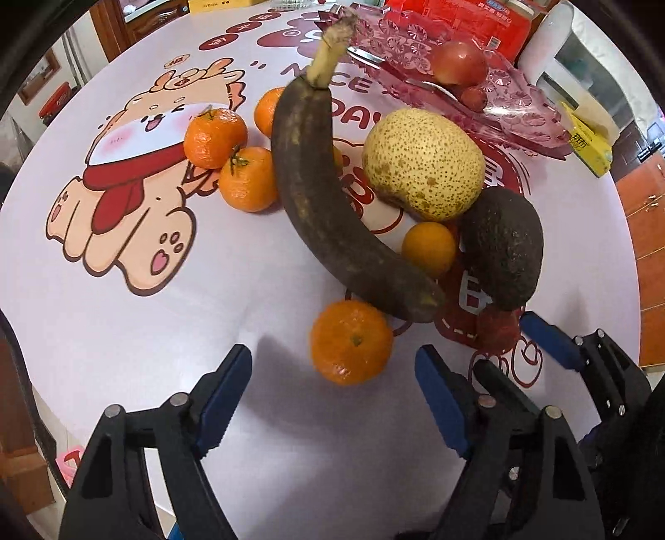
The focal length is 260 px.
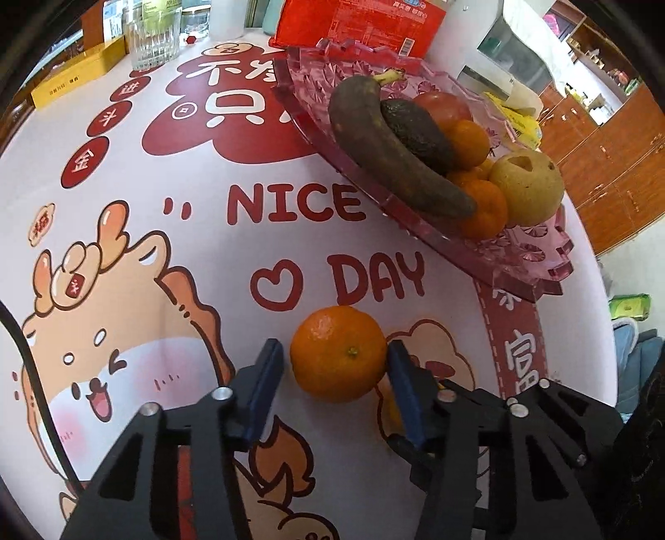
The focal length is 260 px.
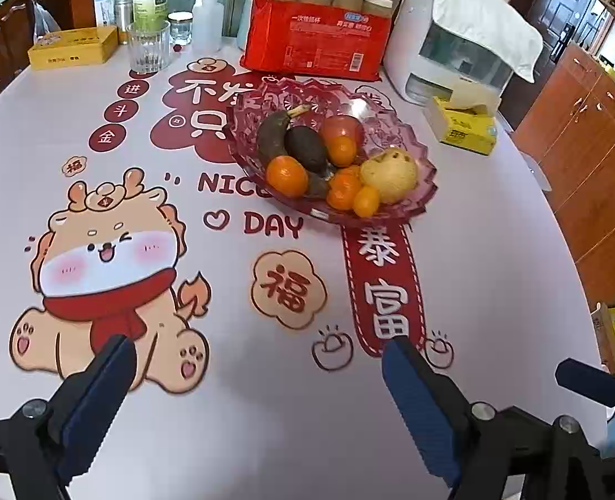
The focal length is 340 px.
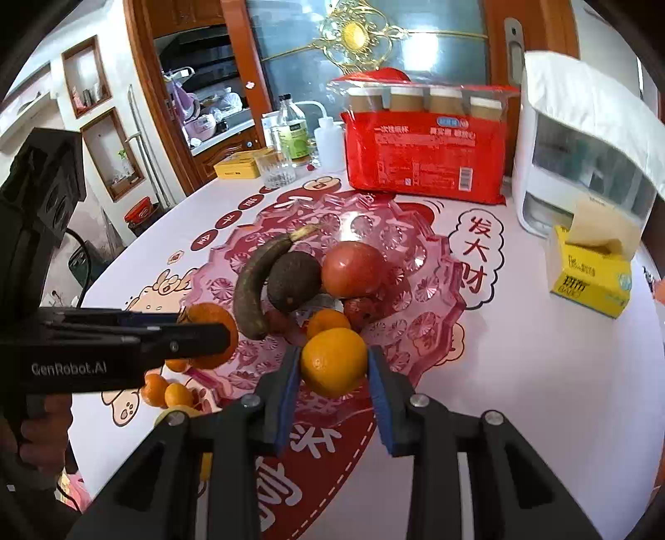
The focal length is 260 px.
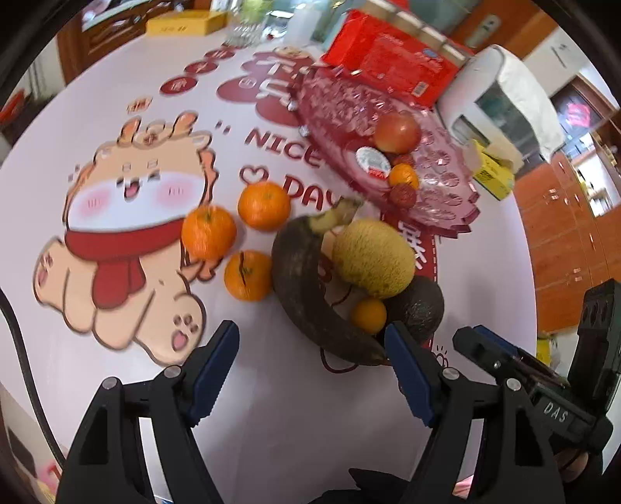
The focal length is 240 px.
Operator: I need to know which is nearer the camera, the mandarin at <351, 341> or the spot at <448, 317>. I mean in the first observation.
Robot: The mandarin at <351, 341>
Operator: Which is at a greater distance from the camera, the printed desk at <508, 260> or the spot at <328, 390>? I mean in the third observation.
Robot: The printed desk at <508, 260>
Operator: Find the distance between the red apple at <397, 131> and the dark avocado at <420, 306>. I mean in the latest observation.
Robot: Approx. 8.6 inches
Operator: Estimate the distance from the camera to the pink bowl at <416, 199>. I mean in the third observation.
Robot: Approx. 15.6 inches
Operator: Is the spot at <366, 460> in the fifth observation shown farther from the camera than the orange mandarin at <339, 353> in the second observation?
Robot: Yes
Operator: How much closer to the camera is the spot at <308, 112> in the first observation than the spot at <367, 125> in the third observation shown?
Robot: 15.7 inches
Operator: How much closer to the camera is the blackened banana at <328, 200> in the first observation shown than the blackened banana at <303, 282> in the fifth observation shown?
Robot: 1.7 inches
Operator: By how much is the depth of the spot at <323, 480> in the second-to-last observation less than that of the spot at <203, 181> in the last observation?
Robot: 1.7 inches
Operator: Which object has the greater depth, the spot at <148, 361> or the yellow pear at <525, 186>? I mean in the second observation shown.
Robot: The yellow pear at <525, 186>
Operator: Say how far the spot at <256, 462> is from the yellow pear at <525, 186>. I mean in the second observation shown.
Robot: Approx. 9.7 inches
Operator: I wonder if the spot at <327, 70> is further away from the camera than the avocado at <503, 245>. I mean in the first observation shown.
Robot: No
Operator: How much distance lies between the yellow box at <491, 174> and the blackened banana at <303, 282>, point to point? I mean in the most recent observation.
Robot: Approx. 19.8 inches
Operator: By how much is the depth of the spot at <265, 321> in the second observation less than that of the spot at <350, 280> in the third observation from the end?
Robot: 9.9 inches
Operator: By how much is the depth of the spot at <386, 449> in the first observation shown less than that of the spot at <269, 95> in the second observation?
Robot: 2.9 inches
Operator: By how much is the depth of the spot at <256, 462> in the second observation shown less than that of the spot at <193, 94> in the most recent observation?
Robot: 5.4 inches
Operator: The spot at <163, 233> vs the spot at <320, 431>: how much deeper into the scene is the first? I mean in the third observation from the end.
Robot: Approx. 2.6 inches
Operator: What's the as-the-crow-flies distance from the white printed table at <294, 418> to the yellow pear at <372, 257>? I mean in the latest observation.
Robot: Approx. 5.9 inches
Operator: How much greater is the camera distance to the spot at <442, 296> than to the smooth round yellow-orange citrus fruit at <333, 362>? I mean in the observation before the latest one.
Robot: Approx. 3.8 inches
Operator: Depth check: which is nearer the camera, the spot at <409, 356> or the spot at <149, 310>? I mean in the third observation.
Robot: The spot at <409, 356>
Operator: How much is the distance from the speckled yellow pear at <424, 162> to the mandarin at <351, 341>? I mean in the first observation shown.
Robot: Approx. 3.5 inches
